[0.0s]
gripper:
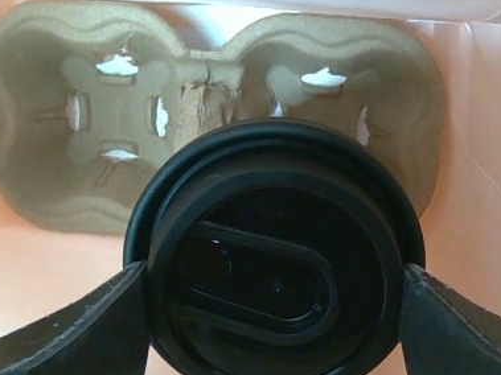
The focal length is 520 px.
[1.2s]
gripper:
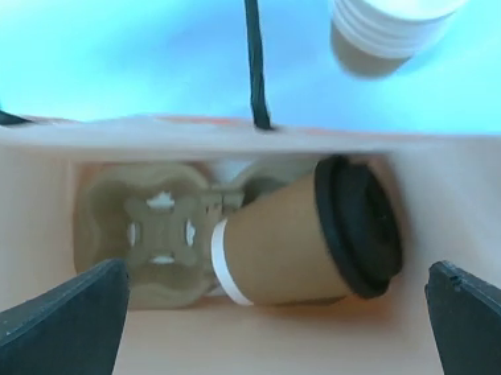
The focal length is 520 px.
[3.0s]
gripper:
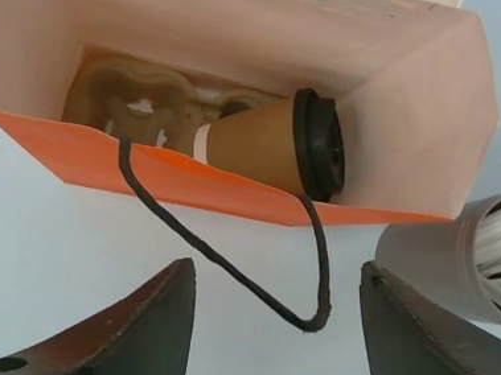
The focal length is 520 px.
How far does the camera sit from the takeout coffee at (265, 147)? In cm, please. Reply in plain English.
The distance from the camera to the takeout coffee at (265, 147) is 38 centimeters.
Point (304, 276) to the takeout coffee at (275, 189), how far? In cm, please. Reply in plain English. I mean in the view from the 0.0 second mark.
The vector from point (304, 276) to the takeout coffee at (275, 189) has a length of 3 centimeters.
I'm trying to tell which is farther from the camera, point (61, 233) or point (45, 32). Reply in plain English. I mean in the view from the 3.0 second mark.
In terms of distance to the camera, between point (61, 233) and point (45, 32) the larger belongs to point (61, 233).
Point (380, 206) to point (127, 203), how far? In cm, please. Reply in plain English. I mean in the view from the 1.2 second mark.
A string stretched from point (380, 206) to point (127, 203) would measure 21 centimeters.
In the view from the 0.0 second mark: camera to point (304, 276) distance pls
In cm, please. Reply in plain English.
Point (304, 276) has a depth from the camera of 15 centimeters.
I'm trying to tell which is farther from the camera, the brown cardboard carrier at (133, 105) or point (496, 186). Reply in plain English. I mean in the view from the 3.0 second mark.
Of the brown cardboard carrier at (133, 105) and point (496, 186), the more remote from the camera is point (496, 186).
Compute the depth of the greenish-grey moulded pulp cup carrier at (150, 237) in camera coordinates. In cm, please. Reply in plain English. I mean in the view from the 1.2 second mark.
The camera depth at the greenish-grey moulded pulp cup carrier at (150, 237) is 42 centimeters.
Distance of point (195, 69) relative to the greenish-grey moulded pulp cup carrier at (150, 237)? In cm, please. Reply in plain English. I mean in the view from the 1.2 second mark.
The segment joining the greenish-grey moulded pulp cup carrier at (150, 237) and point (195, 69) has a length of 14 centimeters.
